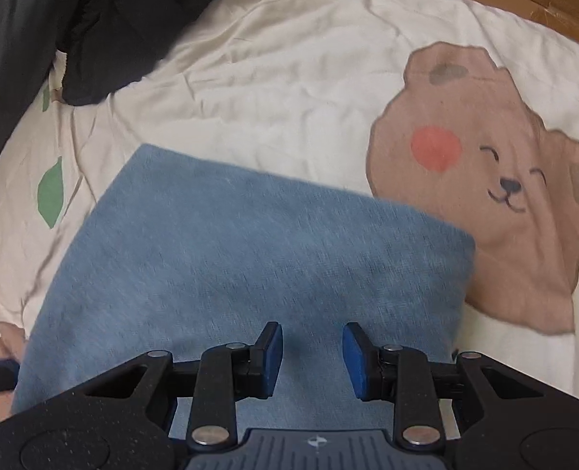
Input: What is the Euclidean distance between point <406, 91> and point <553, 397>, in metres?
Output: about 0.249 meters
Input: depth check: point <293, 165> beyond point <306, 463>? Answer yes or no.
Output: yes
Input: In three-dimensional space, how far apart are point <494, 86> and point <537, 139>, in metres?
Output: about 0.052 meters
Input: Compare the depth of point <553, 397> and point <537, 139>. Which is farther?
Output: point <537, 139>
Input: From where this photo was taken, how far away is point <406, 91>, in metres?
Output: about 0.256 meters
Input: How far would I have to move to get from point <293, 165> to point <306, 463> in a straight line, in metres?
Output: about 0.227 meters
